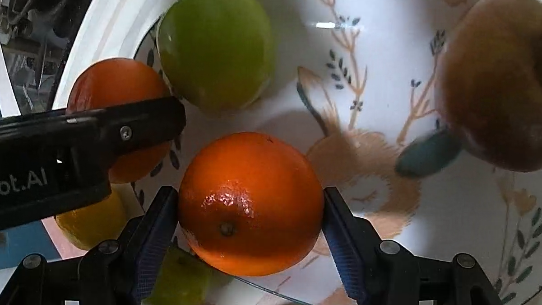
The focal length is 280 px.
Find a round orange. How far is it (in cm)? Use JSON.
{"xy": [250, 195], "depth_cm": 9.2}
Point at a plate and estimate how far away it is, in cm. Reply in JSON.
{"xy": [360, 36], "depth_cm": 12.5}
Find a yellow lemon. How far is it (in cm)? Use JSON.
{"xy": [99, 222], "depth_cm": 16.6}
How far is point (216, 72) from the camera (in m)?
0.108
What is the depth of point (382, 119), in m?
0.121
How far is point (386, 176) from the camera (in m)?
0.118
